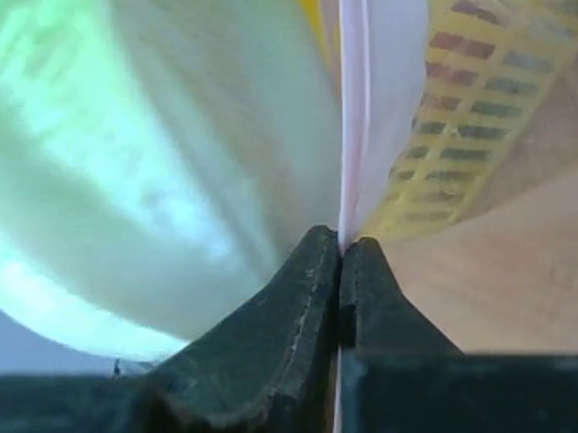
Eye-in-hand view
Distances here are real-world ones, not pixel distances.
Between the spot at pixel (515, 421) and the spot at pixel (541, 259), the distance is 36.5 centimetres.
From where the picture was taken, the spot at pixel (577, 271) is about 35.7 centimetres away.
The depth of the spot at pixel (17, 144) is 15.5 centimetres.
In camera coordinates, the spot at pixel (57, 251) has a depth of 15.6 centimetres.
